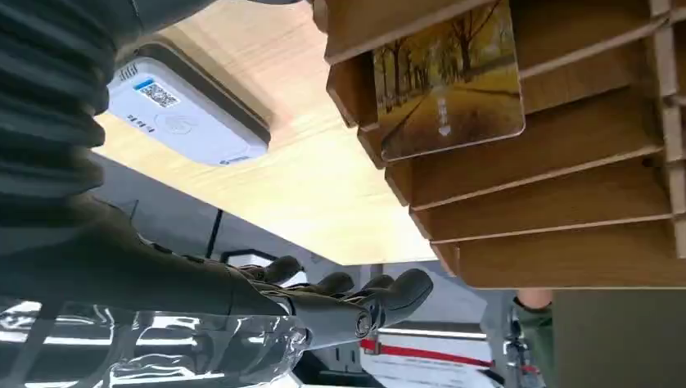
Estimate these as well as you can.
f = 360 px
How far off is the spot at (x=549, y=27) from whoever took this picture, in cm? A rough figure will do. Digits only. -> 12
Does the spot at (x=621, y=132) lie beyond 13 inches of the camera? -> no
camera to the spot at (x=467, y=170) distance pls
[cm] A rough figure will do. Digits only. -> 17
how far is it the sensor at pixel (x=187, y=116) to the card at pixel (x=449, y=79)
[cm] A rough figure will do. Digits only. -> 22
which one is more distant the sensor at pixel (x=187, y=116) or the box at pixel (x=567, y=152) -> sensor
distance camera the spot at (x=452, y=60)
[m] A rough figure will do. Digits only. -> 0.13
